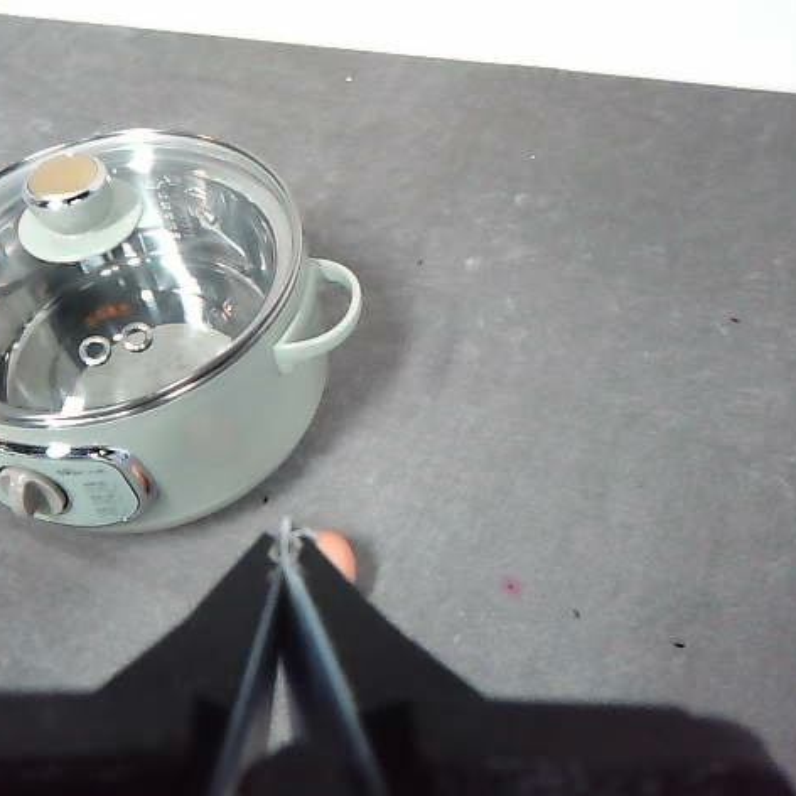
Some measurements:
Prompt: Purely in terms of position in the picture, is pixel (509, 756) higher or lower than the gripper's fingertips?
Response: lower

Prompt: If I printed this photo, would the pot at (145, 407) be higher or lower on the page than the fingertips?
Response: higher

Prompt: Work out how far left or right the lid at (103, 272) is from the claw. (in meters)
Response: 0.127 m to the left

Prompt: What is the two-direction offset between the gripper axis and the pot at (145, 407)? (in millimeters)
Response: 72 mm to the left, 67 mm down

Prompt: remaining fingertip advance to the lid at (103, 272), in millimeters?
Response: 400 mm

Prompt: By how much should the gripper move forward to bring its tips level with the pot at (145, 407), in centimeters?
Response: 23.7 cm

